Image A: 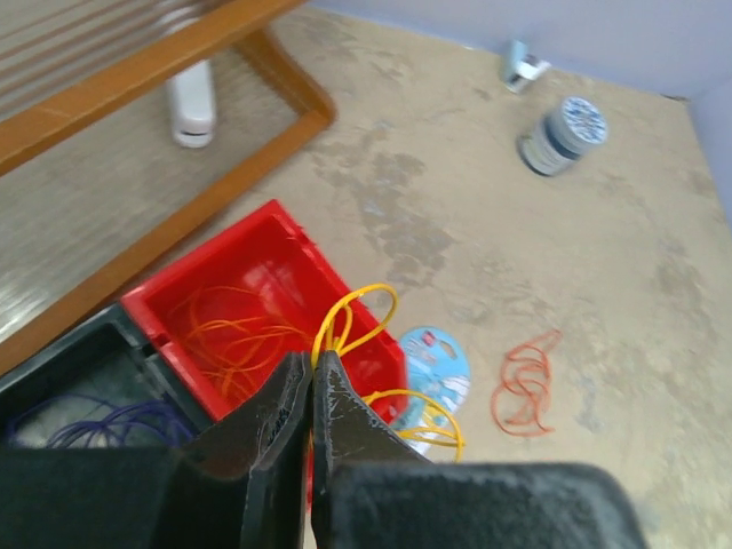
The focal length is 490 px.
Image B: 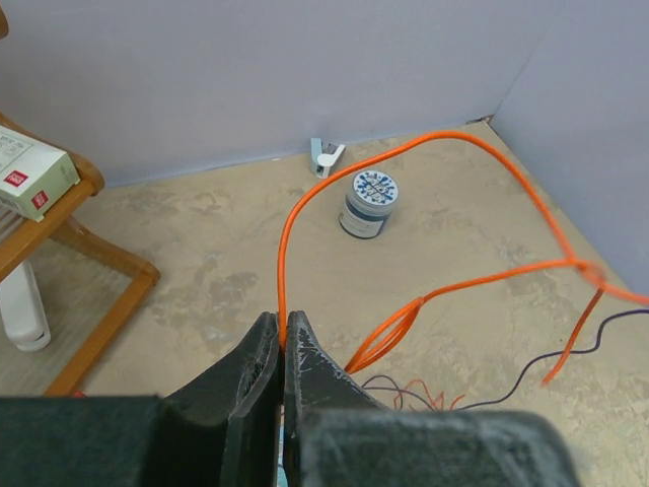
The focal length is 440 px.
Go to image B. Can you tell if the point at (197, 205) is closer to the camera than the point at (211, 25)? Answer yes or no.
no
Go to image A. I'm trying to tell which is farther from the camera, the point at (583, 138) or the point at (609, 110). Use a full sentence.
Seen from the camera, of the point at (583, 138) and the point at (609, 110) the further one is the point at (609, 110).
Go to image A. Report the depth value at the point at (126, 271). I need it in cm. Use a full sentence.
The depth of the point at (126, 271) is 34.5 cm.
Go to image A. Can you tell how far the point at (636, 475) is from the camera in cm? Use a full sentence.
The point at (636, 475) lies at roughly 50.9 cm from the camera.
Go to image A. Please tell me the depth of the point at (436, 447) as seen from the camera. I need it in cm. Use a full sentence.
In camera coordinates, the point at (436, 447) has a depth of 42.6 cm.
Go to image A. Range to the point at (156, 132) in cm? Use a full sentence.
Relative to the camera, the point at (156, 132) sits at a depth of 41.2 cm.
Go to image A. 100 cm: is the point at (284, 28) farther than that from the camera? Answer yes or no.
no
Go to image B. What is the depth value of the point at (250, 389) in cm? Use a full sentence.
The depth of the point at (250, 389) is 8.1 cm.
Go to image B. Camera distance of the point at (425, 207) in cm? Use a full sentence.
Measured from the camera, the point at (425, 207) is 65.2 cm away.
